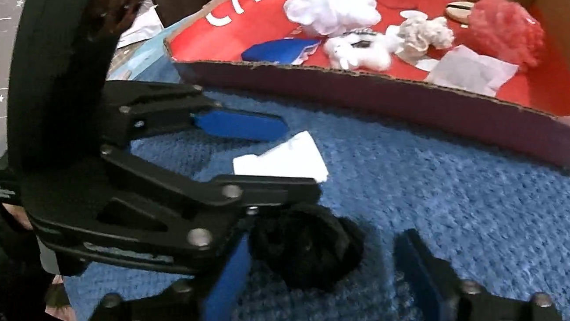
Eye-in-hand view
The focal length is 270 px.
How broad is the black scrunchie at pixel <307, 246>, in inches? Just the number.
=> 1.8
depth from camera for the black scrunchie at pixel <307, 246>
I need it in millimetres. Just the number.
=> 100
